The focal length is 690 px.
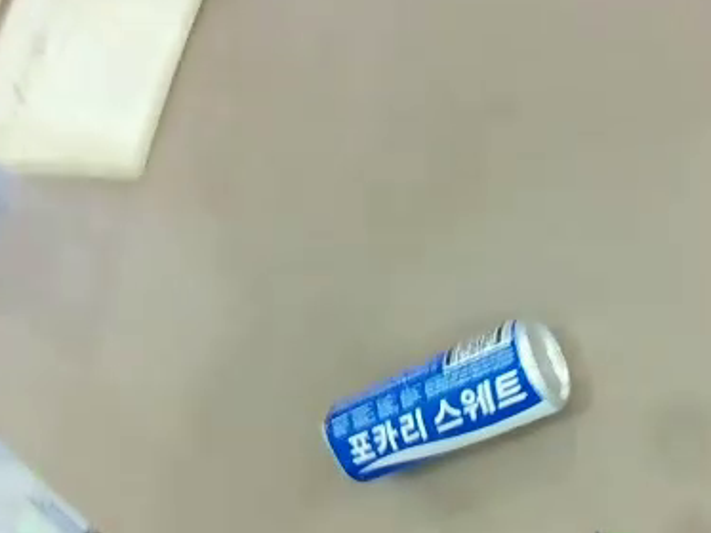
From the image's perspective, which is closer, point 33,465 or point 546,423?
point 546,423

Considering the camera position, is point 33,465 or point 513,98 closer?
point 513,98

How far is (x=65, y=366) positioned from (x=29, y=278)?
0.167 m

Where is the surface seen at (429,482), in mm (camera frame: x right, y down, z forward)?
(43, 127, 387)

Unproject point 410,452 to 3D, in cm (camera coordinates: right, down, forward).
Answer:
(2.9, 9.9, 35.6)

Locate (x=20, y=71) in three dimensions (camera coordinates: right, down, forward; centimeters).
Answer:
(-29.7, -17.8, 54.2)

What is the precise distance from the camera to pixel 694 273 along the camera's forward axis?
32.1 cm

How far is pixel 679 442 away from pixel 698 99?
0.616 ft

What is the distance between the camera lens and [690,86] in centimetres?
34.4

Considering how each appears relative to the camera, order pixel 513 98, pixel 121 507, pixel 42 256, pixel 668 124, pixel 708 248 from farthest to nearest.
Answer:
pixel 42 256 → pixel 121 507 → pixel 513 98 → pixel 668 124 → pixel 708 248

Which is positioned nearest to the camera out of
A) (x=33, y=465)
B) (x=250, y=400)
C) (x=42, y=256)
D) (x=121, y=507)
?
(x=250, y=400)

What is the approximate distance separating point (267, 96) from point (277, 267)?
0.515 feet

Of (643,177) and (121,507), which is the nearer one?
(643,177)

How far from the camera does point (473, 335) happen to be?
392 millimetres

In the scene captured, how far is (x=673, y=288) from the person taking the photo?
1.070 feet

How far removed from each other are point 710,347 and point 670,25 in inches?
7.59

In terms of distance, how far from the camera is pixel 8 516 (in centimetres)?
177.8

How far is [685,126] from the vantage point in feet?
1.121

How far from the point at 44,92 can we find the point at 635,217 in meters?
0.503

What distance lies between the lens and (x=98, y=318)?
65.2 cm

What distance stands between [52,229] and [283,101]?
0.382 m

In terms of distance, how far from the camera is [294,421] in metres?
0.463

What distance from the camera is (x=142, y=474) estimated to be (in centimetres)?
55.8
